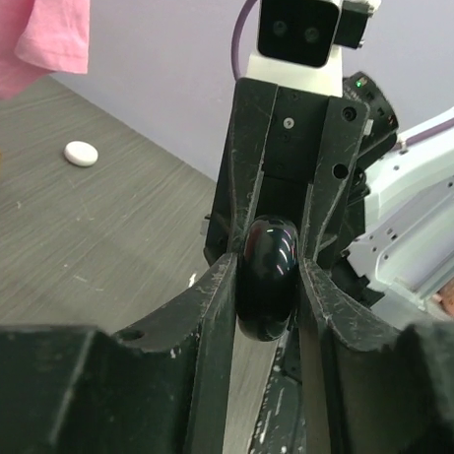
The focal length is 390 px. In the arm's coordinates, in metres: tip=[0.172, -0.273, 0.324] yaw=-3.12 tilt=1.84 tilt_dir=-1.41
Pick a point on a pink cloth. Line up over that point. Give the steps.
Pink cloth: pixel (22, 31)
Spot straight below the gripper: (265, 263)
Error right in the image ≈ -0.209 m
Error up in the image ≈ 0.240 m
Image right, in the arm's axes = (cos(yaw), sin(yaw)) = (cos(-3.12), sin(-3.12)) = (-1.000, -0.022)
Image up, in the arm's axes = (-sin(yaw), cos(yaw)) = (0.022, -1.000)
Move = error right * image right + error up * image up = -0.209 * (-1.000, -0.022) + 0.240 * (0.022, -1.000) = (0.214, -0.235) m
Goal = tip + move = (0.172, -0.273) + (0.214, -0.235) = (0.386, -0.508) m
Length of the move = sqrt(0.214^2 + (-0.235)^2) = 0.318 m
Lined up already (within 0.02 m)? 0.318 >= 0.02, so no
